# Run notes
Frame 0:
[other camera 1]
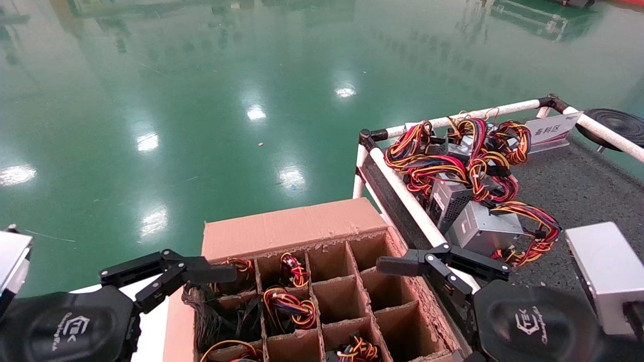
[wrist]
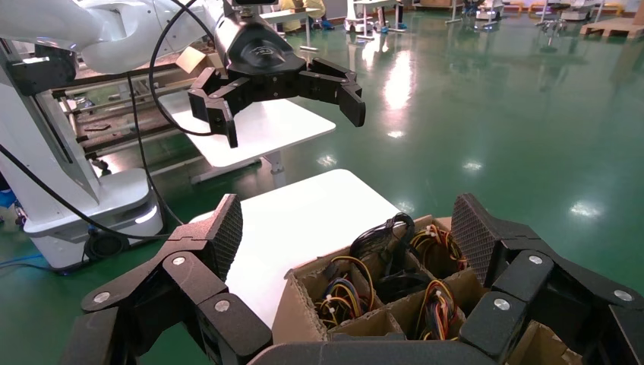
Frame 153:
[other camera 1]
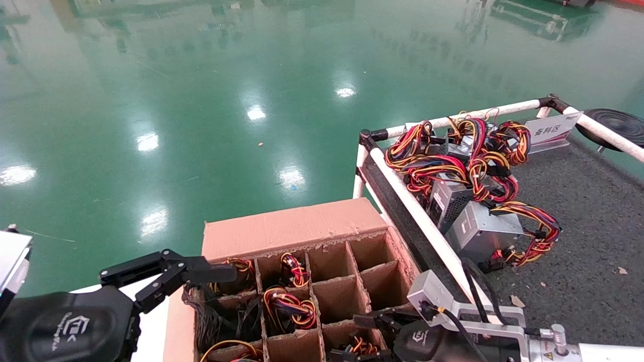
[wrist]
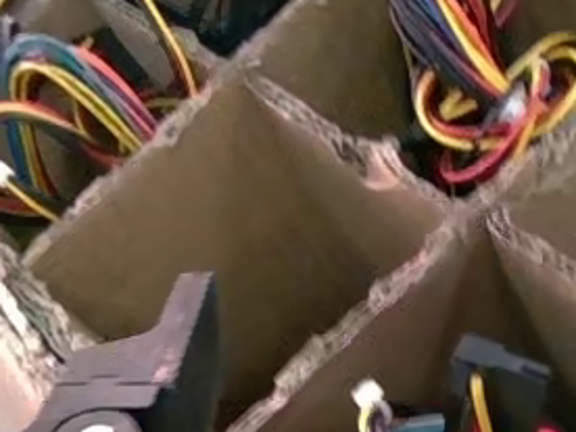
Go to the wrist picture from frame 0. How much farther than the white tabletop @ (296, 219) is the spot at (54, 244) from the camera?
0.65 m
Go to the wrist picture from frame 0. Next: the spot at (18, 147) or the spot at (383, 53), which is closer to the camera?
the spot at (18, 147)
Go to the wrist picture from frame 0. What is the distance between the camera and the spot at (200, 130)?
1.59 m
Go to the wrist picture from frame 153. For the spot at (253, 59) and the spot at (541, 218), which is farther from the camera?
the spot at (253, 59)
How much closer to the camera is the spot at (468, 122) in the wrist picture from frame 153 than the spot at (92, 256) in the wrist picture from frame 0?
1.50 m
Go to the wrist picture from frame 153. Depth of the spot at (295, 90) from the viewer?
0.28 m
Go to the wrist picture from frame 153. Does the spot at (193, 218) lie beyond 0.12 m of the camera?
yes
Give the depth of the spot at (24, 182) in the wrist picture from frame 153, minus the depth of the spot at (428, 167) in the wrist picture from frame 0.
-2.12 m
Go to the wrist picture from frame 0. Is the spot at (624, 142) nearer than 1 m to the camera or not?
no
